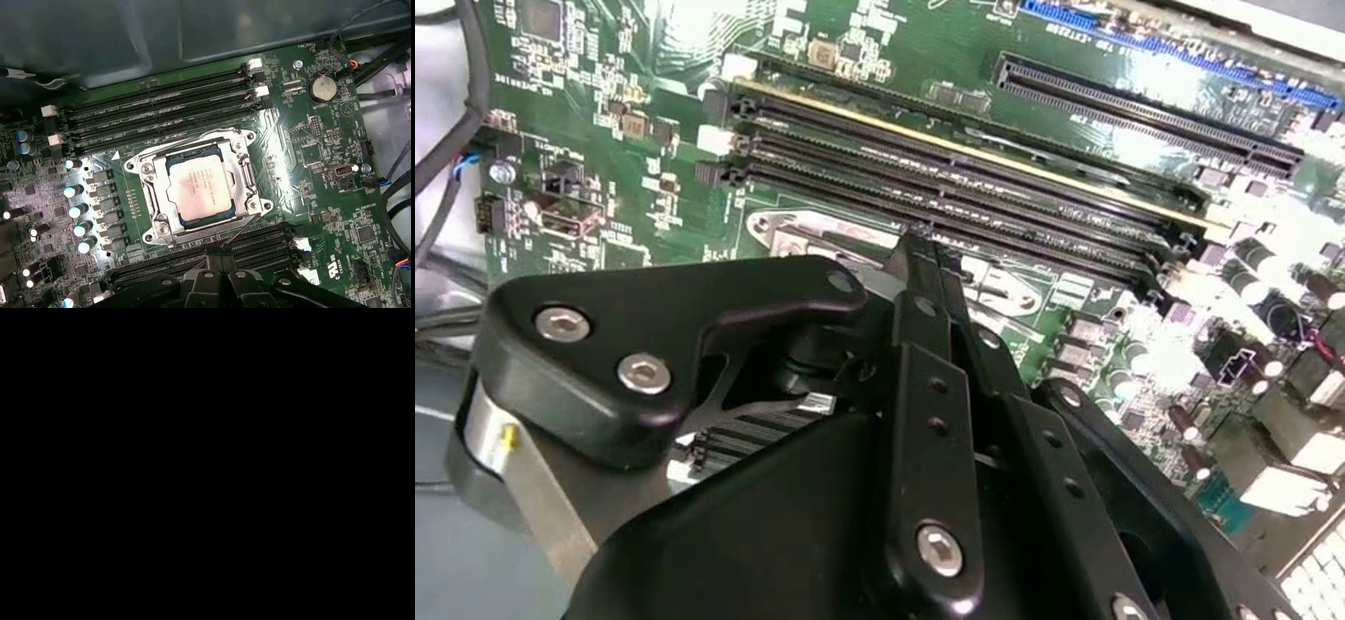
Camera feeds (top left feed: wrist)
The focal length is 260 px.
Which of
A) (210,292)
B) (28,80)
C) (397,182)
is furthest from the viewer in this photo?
(397,182)

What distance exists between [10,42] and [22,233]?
0.441 ft

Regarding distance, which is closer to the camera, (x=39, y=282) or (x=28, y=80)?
(x=28, y=80)

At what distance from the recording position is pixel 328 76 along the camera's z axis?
0.199 meters

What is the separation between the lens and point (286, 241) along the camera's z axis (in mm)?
194

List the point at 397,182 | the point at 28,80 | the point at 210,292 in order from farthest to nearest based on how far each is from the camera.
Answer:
the point at 397,182
the point at 28,80
the point at 210,292

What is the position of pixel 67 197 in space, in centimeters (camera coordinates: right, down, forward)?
(-9.7, 2.9, 18.0)

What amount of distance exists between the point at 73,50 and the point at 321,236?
0.707 ft

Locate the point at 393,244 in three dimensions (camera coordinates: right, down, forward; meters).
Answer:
(0.156, 0.073, 0.208)

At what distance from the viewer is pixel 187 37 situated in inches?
6.02

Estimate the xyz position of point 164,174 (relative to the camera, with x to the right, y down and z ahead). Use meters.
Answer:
(-0.029, 0.013, 0.186)

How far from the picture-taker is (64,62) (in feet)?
0.488

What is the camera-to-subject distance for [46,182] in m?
0.186

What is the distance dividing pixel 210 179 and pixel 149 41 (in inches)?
3.92

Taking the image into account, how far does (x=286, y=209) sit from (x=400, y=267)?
9.3cm

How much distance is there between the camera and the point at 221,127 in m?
0.195

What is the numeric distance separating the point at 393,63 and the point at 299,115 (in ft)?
0.363

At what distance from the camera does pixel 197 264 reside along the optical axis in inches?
7.38

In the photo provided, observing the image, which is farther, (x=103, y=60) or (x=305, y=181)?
(x=305, y=181)

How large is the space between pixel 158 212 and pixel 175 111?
0.250 feet

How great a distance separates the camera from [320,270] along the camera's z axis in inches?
7.97

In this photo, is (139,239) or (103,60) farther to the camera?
(139,239)

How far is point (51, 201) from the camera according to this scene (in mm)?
186
